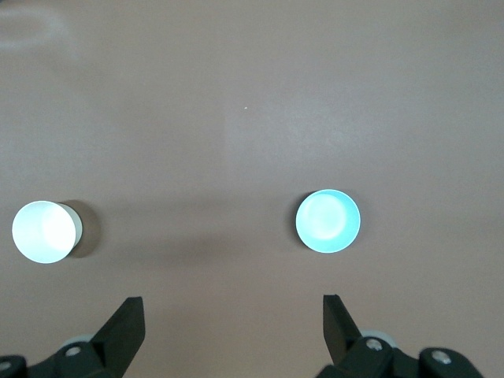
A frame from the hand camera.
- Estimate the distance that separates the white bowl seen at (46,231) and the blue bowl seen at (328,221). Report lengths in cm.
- 54.5 centimetres
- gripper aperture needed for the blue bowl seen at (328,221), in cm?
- 11.9 centimetres
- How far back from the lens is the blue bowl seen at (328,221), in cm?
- 59.8 centimetres
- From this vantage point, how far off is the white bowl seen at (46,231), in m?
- 0.580 metres
